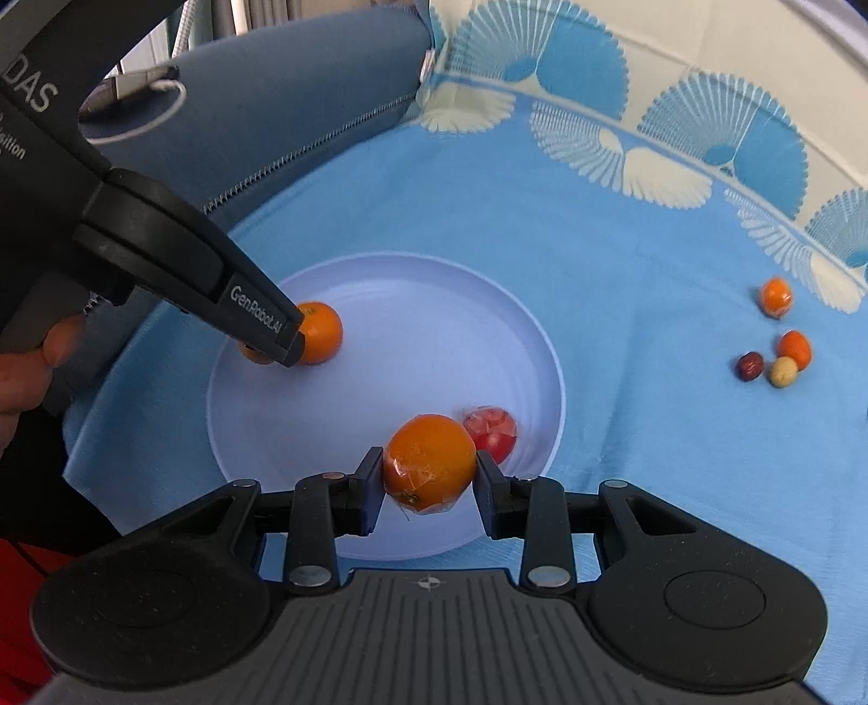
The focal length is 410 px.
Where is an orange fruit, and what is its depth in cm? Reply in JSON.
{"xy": [429, 461], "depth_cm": 12.4}
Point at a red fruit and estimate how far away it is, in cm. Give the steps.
Location: (492, 429)
Edges: (467, 414), (514, 445)
Apparent size = √((514 - 467)² + (445 - 414)²) = 56 px
Physical size ≈ 2.9 cm
Distance = focal length · physical size / apparent size = 410 · 2.9 / 56 = 21.2 cm
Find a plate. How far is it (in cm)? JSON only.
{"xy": [435, 339], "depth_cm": 25.2}
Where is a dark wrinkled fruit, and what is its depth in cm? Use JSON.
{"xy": [748, 368], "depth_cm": 24.5}
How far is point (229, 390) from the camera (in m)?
0.213
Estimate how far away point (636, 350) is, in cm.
26.6
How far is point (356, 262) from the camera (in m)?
0.268
